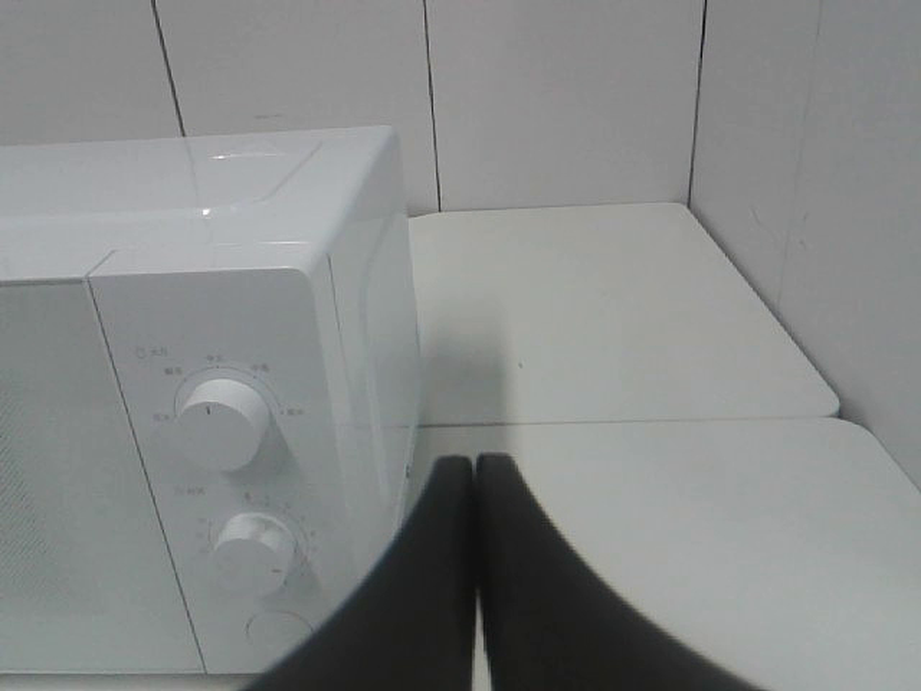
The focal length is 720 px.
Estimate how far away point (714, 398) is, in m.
0.626
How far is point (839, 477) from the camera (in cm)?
52.9
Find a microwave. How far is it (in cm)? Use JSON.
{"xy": [209, 341], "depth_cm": 29.8}
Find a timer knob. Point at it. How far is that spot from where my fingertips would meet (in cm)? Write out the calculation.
Where the fingertips would meet: pixel (462, 506), depth ≈ 12.0 cm
Timer knob: pixel (225, 416), depth ≈ 29.7 cm
Forward = object depth − fingertip depth = 29.7 − 12.0 = 17.7 cm
Right of the fingertips ≈ -9.7 cm
Down from the fingertips ≈ 0.9 cm
Total distance = √(forward² + right² + down²) = √(17.7² + (-9.7)² + 0.9²) = 20.2 cm
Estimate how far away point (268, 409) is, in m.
0.312
